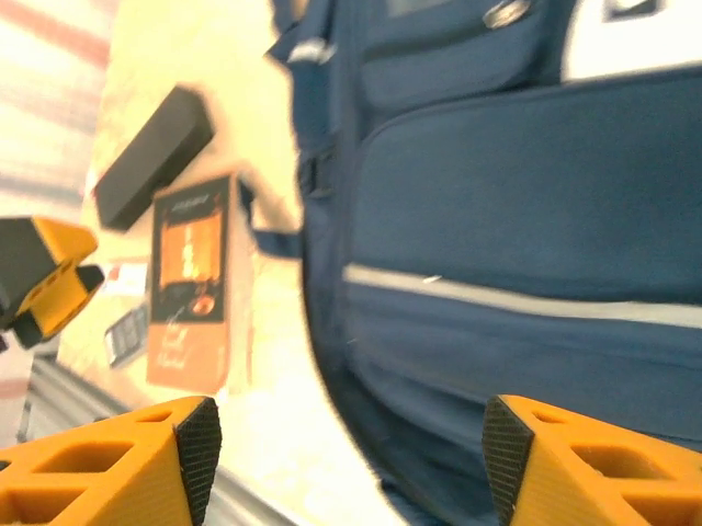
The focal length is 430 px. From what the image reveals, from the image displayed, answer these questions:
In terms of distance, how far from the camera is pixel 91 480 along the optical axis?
6.0cm

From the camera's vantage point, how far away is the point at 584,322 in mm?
192

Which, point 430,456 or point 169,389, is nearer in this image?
point 430,456

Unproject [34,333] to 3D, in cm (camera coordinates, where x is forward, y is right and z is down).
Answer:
(32.2, -23.6, 5.5)

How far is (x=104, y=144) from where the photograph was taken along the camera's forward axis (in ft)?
1.952

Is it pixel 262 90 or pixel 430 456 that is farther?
pixel 262 90

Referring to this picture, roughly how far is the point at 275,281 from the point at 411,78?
0.205 metres

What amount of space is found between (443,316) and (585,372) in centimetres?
6.8

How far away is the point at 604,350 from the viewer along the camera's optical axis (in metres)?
0.189

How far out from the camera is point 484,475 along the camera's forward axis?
221 mm

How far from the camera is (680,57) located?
0.631ft

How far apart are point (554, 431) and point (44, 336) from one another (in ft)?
1.202

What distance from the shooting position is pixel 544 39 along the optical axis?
0.229 metres

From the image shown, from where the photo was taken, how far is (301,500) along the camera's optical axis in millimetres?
349

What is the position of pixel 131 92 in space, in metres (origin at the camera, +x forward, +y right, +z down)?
(0.567, -0.288, -0.222)

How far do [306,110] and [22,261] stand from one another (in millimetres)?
210

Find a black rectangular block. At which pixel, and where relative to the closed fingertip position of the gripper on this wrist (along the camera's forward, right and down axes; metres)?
[155,155], offset (0.376, -0.212, -0.149)

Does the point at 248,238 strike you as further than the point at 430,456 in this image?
Yes
